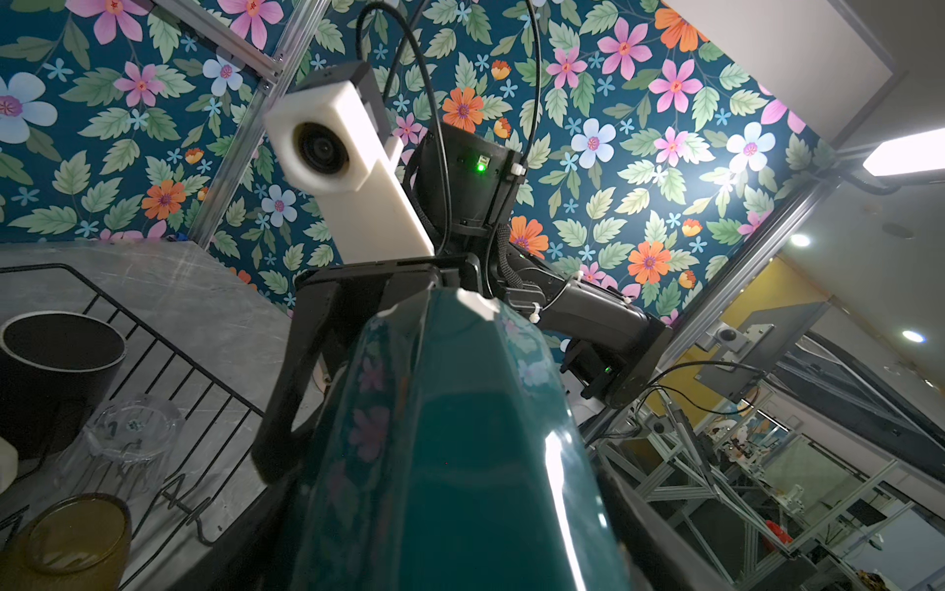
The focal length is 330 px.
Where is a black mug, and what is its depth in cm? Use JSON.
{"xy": [64, 351], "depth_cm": 29.0}
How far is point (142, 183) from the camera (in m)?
0.62
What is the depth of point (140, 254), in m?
0.62
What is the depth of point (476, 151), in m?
0.21
